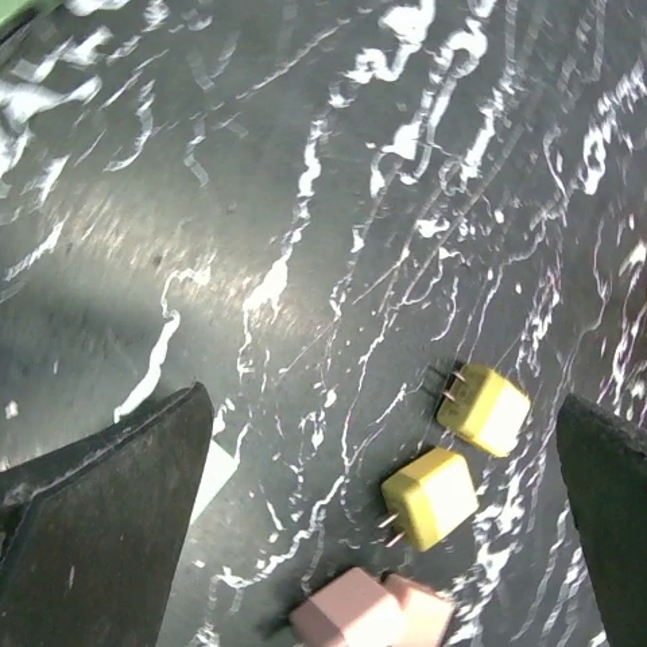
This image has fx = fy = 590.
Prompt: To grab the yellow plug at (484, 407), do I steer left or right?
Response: Right.

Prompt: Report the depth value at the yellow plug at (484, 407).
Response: 0.335 m.

